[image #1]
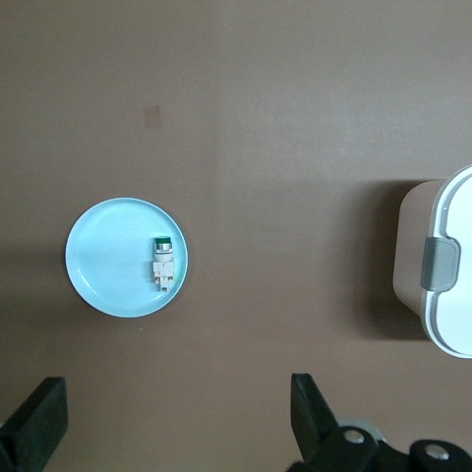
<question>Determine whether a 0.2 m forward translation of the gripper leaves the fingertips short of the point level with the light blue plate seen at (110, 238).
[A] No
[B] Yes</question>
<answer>[B]</answer>
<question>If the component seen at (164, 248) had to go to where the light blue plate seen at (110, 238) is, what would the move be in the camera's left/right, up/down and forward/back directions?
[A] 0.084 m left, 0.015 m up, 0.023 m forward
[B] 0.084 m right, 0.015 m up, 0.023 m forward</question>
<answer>[A]</answer>
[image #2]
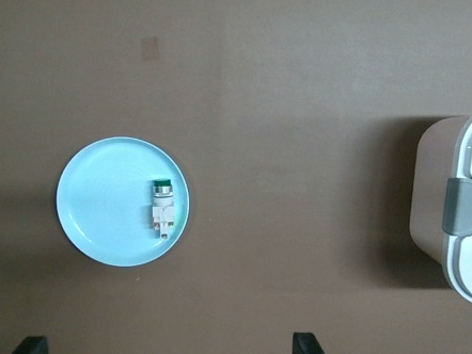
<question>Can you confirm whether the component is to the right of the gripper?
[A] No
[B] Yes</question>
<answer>[A]</answer>
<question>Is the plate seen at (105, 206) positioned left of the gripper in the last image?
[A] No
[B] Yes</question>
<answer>[B]</answer>
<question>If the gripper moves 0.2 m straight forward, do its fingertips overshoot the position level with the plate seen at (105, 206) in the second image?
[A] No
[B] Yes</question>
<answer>[A]</answer>
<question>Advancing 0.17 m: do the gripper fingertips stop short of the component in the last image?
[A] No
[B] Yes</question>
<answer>[B]</answer>
